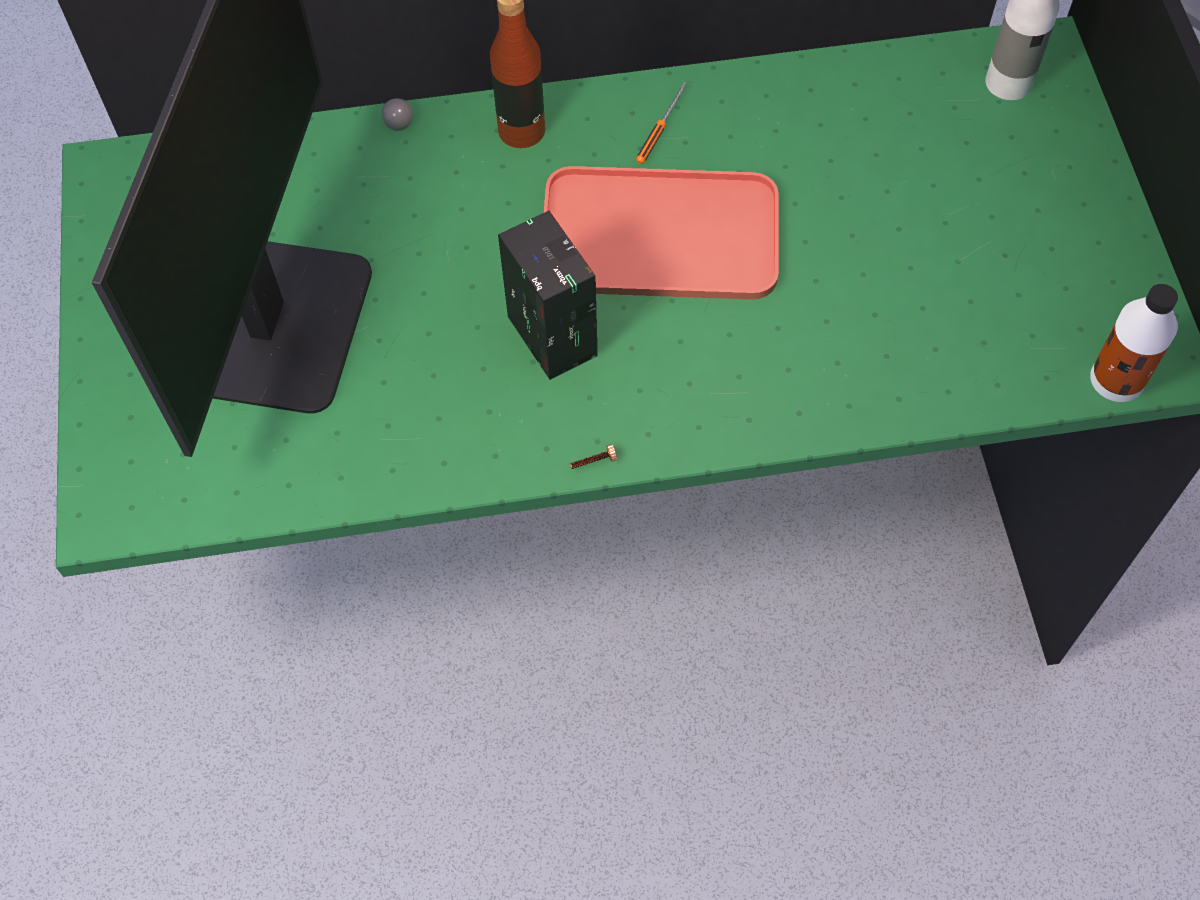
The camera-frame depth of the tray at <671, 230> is 1.86 meters.
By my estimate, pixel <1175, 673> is 2.47 meters from the camera.
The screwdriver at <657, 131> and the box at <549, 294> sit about 0.40 meters from each other.
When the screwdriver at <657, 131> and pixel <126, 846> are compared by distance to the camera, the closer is the screwdriver at <657, 131>.
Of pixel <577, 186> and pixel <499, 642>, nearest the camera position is pixel <577, 186>.
